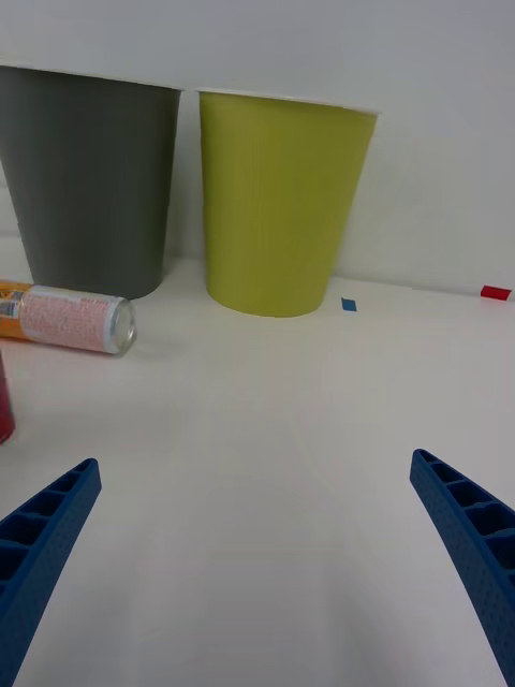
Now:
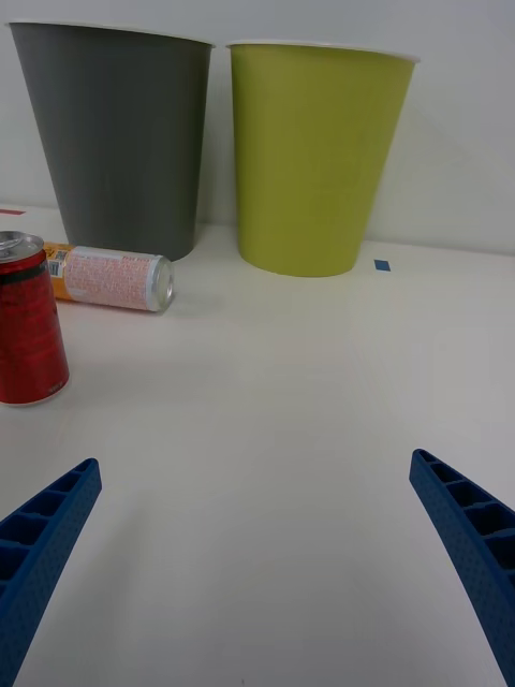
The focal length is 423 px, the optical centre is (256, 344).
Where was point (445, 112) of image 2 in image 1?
[408, 161]
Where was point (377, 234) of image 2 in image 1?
[344, 274]
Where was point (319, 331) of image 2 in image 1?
[281, 376]
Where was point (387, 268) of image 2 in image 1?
[354, 308]
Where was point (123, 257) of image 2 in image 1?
[82, 298]
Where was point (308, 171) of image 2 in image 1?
[274, 215]
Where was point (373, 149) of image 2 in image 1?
[338, 197]
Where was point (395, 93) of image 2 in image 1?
[358, 145]
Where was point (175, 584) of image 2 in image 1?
[107, 671]
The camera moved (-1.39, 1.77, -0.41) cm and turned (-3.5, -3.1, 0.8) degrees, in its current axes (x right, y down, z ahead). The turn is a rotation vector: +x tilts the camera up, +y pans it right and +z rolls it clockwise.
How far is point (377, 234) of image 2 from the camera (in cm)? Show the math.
Match in image 1: (344, 274)
Lens distortion: small
Without the rotation = (344, 274) rotated by (3.5, 3.1, -0.8) degrees = (368, 245)
Disparity in y = 245 - 234 = 11 px
Pixels from centre = 245 - 344 = -99 px
Depth = (focal length * move down - pixels from centre * move ahead) / disparity = (423 * 1.77 - (-99) * (-0.41)) / 11 = (748.71 - 40.59) / 11 = 708.12 / 11 = 64.4 cm
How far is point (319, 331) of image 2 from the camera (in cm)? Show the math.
Match in image 1: (281, 376)
Lens distortion: small
Without the rotation = (281, 376) rotated by (3.5, 3.1, -0.8) degrees = (304, 350)
Disparity in y = 350 - 331 = 19 px
Pixels from centre = 350 - 344 = 6 px
Depth = (focal length * move down - pixels from centre * move ahead) / disparity = (423 * 1.77 - 6 * (-0.41)) / 19 = (748.71 - (-2.46)) / 19 = 751.17 / 19 = 39.5 cm
